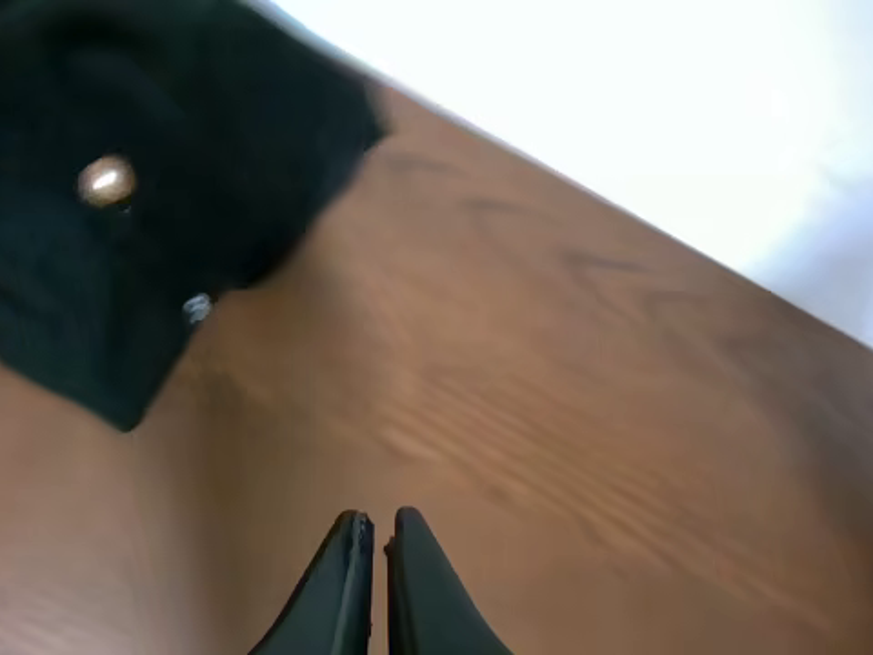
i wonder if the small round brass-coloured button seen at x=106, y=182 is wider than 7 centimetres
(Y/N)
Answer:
N
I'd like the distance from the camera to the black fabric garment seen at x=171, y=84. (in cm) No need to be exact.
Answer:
44 centimetres
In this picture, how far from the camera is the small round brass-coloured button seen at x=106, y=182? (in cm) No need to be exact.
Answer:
39 centimetres
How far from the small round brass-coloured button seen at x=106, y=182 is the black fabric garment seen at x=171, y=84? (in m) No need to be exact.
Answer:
0.10 metres
